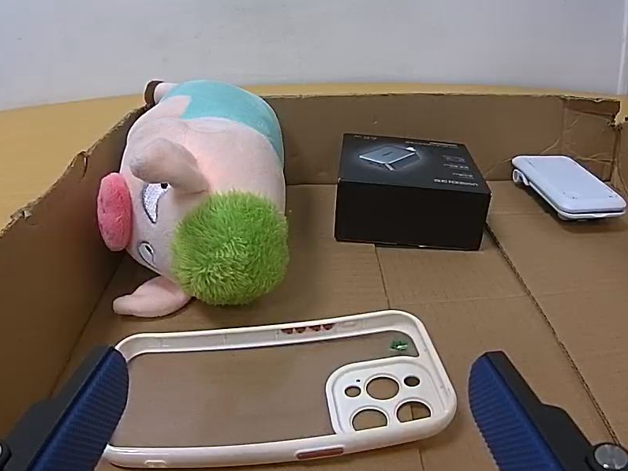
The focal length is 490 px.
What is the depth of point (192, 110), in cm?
28.3
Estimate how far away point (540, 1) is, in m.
0.764
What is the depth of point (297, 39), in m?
0.795
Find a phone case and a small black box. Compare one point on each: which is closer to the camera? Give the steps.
Phone case: at (318, 389), depth ≈ 20.8 cm
Small black box: at (414, 193), depth ≈ 29.8 cm
Compare the depths: 20.8 < 29.8
Answer: phone case
